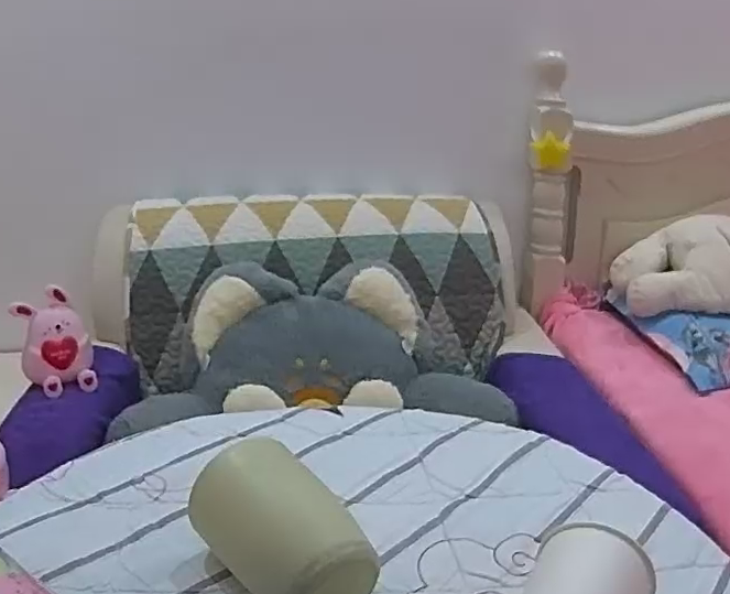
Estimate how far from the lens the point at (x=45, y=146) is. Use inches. 48.4
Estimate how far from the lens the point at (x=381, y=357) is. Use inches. 41.3
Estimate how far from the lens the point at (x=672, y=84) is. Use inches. 51.9
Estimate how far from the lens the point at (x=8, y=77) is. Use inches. 46.4
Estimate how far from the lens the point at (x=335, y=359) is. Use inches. 40.5
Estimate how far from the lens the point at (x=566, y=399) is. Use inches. 38.0
